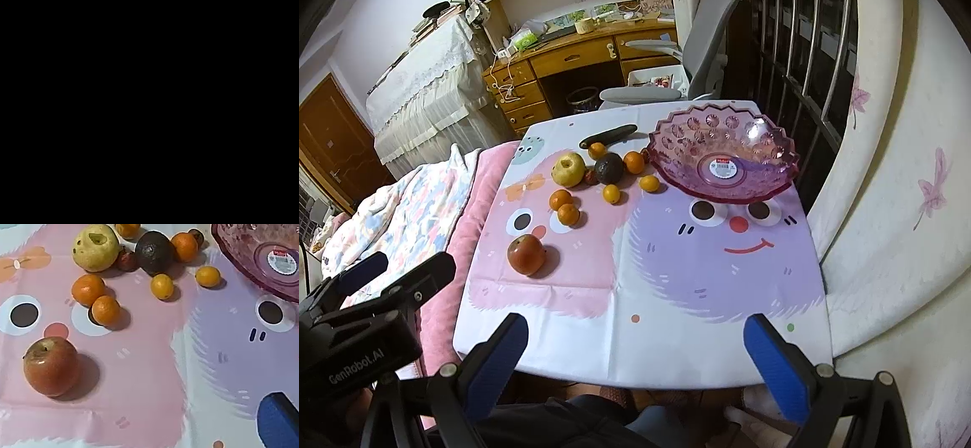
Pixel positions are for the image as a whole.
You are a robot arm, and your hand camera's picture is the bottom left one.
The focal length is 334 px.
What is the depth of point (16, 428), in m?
0.37
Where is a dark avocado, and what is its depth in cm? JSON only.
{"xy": [154, 252], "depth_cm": 46.4}
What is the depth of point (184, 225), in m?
0.57
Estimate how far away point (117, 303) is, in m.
0.44
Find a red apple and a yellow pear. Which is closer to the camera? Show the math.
Red apple: at (51, 367), depth ≈ 36.4 cm
Yellow pear: at (96, 247), depth ≈ 46.6 cm
Comparison: 36.4 < 46.6
Answer: red apple
